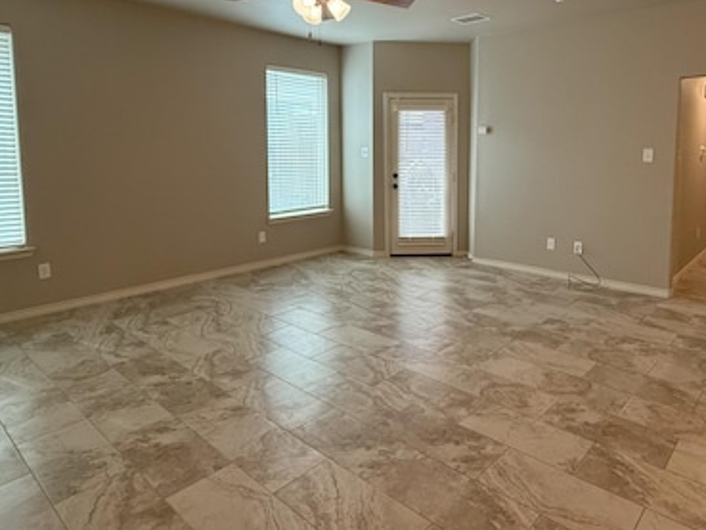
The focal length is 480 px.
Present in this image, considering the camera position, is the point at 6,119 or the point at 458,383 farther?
the point at 6,119

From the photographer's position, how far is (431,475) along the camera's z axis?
2.23 meters

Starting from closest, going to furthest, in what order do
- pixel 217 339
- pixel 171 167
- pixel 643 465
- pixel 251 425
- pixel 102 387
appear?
pixel 643 465 → pixel 251 425 → pixel 102 387 → pixel 217 339 → pixel 171 167

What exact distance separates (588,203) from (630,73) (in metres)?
1.32

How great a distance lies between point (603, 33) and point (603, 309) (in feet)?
8.56

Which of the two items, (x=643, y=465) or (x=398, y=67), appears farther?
(x=398, y=67)

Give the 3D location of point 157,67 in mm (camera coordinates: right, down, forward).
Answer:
(-1832, -1910, 4645)

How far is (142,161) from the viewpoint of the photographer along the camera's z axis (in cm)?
476

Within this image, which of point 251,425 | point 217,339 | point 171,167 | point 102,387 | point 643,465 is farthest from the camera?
point 171,167

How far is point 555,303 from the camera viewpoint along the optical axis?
4266 mm

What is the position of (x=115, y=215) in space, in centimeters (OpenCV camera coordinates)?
(-212, -51, 471)

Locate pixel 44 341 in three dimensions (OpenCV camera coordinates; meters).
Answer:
(-2.17, 0.49, 3.93)

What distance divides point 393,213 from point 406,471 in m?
4.18

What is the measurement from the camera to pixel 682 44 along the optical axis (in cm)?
368

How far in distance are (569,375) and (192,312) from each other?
9.97 feet

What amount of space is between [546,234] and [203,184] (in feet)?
12.1

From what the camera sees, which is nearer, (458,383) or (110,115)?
(458,383)

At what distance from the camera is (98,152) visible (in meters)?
4.49

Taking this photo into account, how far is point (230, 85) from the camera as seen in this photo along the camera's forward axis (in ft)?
17.0

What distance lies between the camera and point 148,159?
479cm

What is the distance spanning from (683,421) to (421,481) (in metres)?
1.43

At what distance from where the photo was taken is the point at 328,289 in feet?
16.2

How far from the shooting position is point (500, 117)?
16.9 ft
